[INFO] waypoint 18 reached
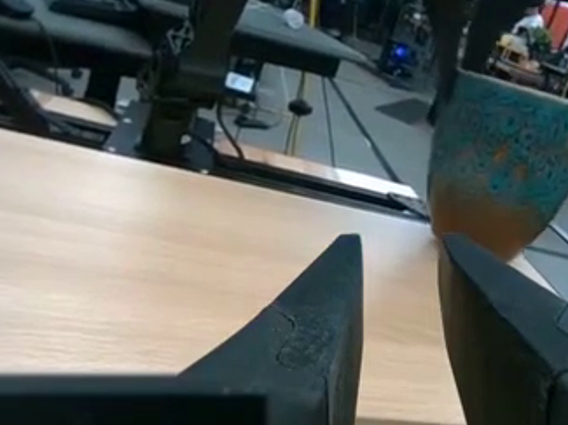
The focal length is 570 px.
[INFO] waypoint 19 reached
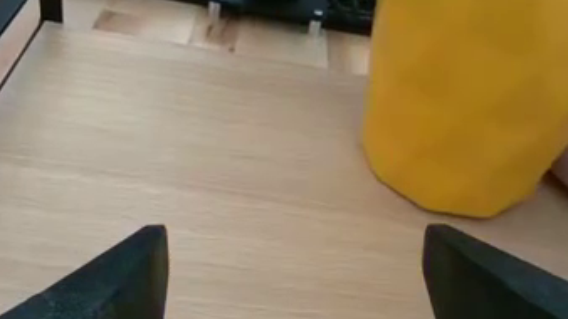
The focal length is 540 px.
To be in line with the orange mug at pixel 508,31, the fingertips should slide 6.1 cm to the right.
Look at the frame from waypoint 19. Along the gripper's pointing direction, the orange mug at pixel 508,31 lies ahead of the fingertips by 5.7 cm.
